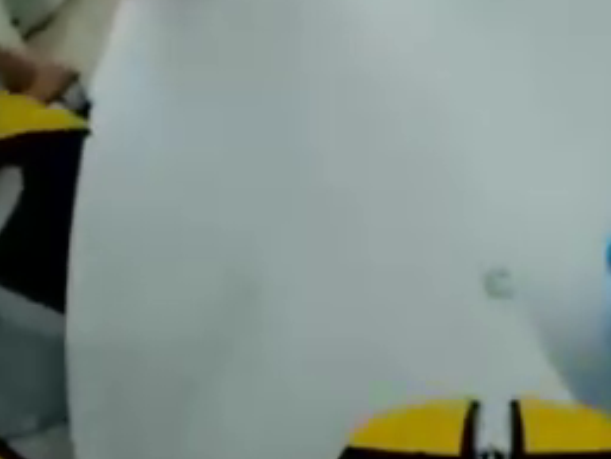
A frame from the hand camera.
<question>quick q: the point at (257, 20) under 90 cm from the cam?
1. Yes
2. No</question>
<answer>1.</answer>
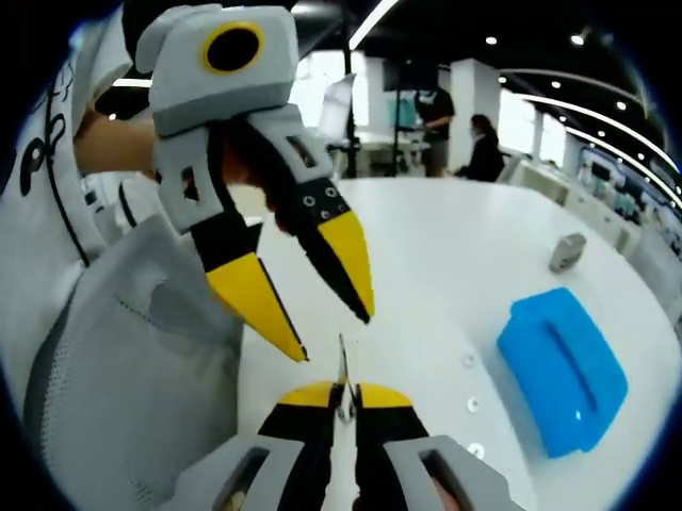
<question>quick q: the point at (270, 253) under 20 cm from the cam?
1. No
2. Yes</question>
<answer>1.</answer>
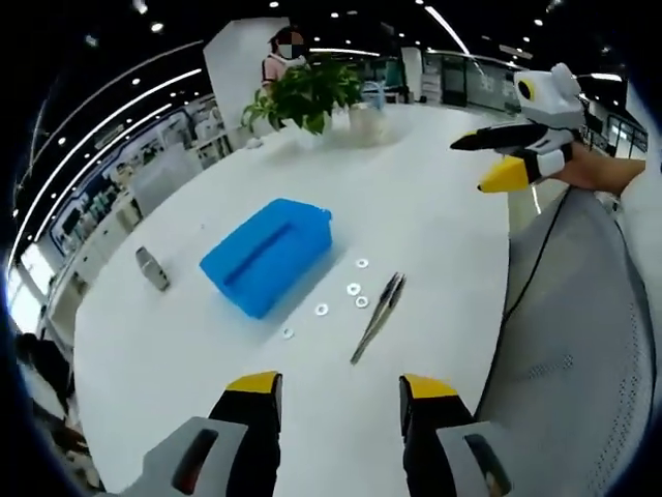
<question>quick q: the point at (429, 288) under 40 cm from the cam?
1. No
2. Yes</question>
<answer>2.</answer>
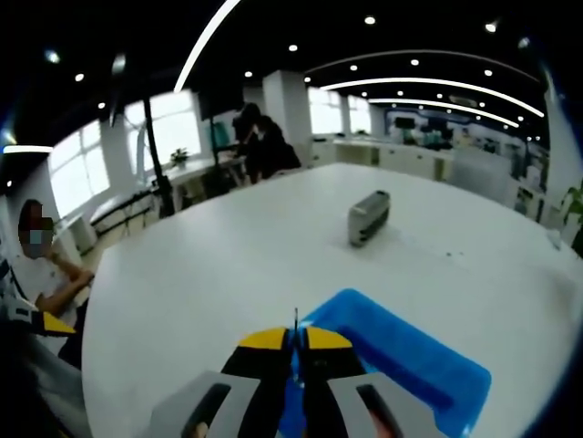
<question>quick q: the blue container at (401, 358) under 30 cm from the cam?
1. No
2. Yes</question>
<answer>2.</answer>
